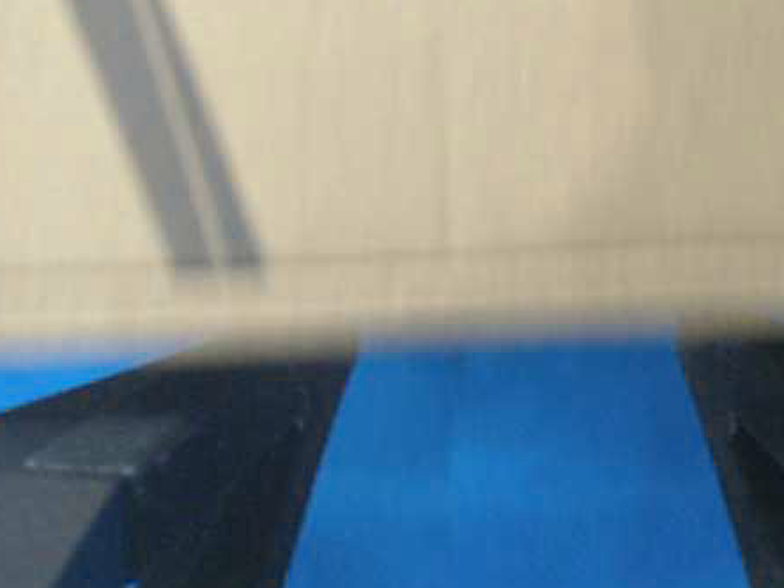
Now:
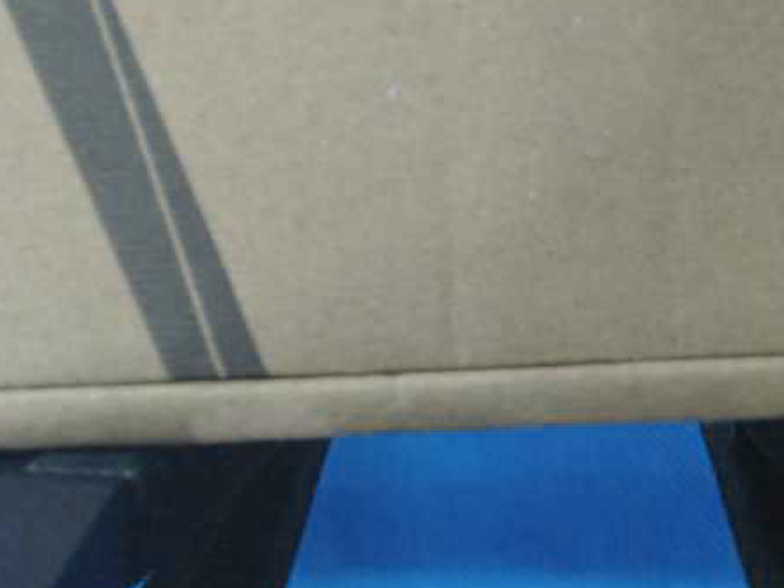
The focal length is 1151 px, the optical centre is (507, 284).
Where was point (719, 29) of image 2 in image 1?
out of view
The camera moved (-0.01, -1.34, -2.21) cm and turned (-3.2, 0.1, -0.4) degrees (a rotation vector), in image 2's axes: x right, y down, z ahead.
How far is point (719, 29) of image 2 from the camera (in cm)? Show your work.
Match in image 1: out of view, so can't triangulate
Estimated depth ≈ 7.9 cm
